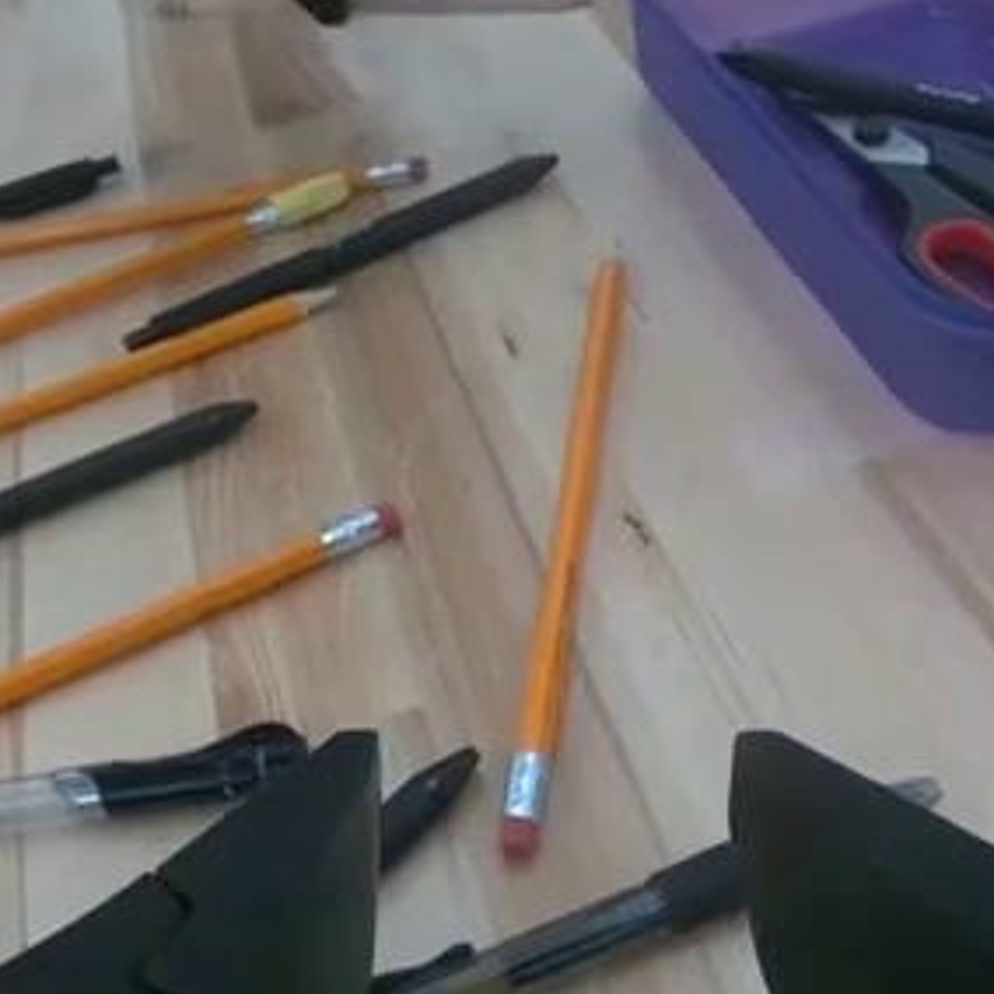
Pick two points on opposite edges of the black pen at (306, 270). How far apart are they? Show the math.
True size: about 14.3 cm
Endpoints: (130, 347), (557, 162)
Apparent size = sqrt((557 - 130)^2 + (347 - 162)^2) = 465 px
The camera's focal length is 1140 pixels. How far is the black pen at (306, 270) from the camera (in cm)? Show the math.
Depth = focal length * true size / apparent size = 1140 * 14.3 / 465 = 35.1 cm
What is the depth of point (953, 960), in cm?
6.8
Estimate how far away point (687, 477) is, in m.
0.266
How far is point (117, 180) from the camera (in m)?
0.400
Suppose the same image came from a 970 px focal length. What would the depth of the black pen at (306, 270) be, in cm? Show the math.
Depth = focal length * true size / apparent size = 970 * 14.3 / 465 = 29.8 cm
